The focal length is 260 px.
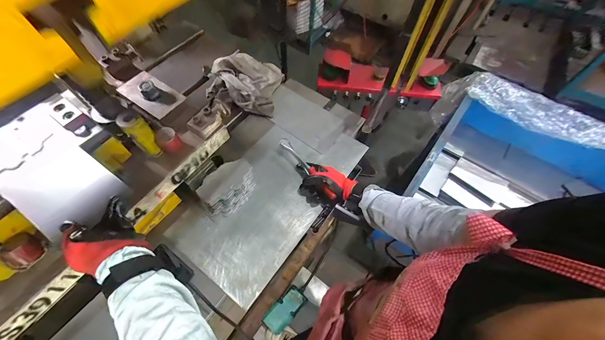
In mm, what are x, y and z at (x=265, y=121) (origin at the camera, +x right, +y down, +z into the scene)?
(-110, -143, 760)

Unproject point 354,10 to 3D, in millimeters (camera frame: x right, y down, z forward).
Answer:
(501, -1535, 2468)

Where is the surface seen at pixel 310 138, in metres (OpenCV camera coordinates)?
(0.023, -0.089, 0.723)

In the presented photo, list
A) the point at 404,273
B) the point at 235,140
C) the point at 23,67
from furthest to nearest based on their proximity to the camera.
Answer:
the point at 235,140
the point at 404,273
the point at 23,67

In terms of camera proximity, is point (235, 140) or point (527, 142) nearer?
point (235, 140)

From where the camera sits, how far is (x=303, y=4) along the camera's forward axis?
187.9 centimetres

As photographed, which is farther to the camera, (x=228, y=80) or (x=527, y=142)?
(x=527, y=142)

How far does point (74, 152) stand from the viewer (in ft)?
1.447

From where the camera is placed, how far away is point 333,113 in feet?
2.589

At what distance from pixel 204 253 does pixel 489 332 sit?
0.532 metres

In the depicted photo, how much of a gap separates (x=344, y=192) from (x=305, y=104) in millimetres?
352

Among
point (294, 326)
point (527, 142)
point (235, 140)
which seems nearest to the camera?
point (235, 140)

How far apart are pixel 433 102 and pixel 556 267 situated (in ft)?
4.371

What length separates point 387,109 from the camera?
1401mm

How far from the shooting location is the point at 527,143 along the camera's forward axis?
4.442 ft

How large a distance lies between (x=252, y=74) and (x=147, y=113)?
0.339 meters

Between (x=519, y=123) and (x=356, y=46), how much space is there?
5.204 feet

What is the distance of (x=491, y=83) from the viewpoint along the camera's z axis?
1.321 meters

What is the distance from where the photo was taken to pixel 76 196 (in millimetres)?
407

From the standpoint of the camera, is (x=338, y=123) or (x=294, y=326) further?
(x=294, y=326)

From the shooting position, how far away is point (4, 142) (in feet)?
1.458

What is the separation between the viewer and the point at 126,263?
1.043ft

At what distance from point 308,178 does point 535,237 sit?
1.315 ft
